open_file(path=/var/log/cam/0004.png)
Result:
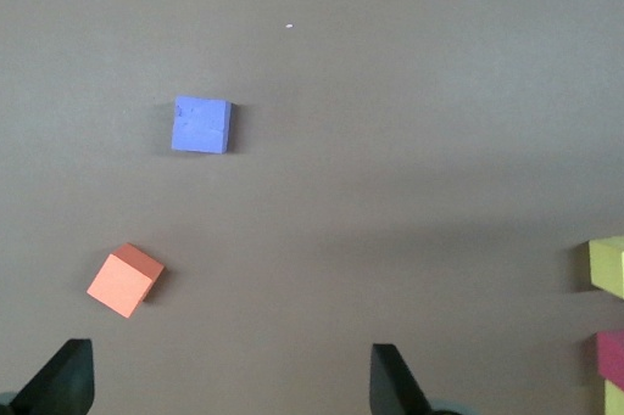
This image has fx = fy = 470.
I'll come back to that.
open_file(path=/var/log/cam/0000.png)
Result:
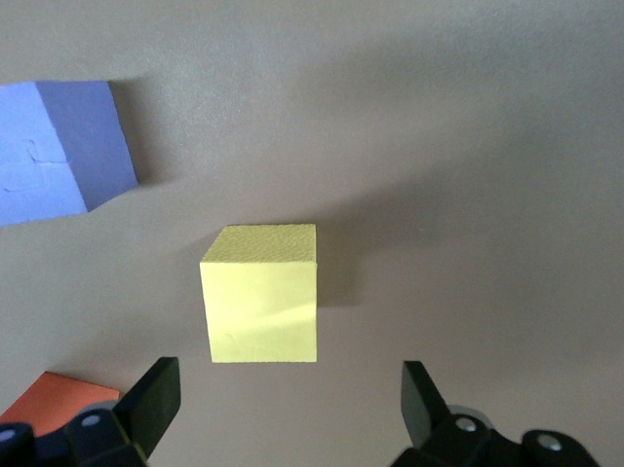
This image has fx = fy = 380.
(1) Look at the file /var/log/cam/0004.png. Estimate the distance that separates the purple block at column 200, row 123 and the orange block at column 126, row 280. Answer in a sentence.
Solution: It comes to 20.9 cm.
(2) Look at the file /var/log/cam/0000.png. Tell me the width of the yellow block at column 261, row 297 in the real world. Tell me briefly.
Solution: About 6.0 cm.
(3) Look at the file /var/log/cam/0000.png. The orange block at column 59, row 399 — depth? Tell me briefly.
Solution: 27.6 cm or so.
